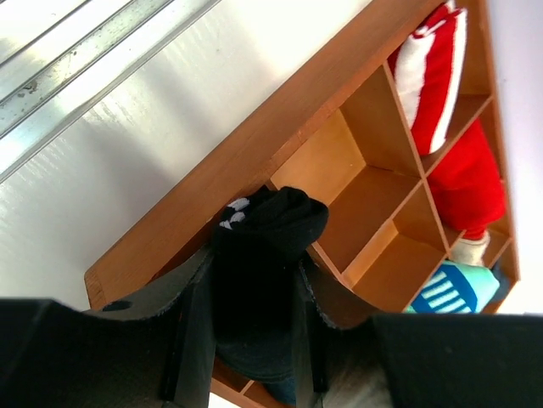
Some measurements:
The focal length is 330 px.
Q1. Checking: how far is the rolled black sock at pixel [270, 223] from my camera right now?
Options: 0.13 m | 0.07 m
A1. 0.13 m

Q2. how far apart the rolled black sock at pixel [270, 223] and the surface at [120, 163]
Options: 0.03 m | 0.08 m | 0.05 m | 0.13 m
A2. 0.08 m

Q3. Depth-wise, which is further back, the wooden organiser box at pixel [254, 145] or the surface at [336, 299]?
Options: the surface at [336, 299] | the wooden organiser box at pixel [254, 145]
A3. the wooden organiser box at pixel [254, 145]

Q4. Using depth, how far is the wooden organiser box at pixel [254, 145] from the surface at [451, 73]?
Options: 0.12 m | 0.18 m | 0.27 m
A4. 0.12 m

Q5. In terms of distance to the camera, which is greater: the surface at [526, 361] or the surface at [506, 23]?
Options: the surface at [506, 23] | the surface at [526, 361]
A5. the surface at [506, 23]

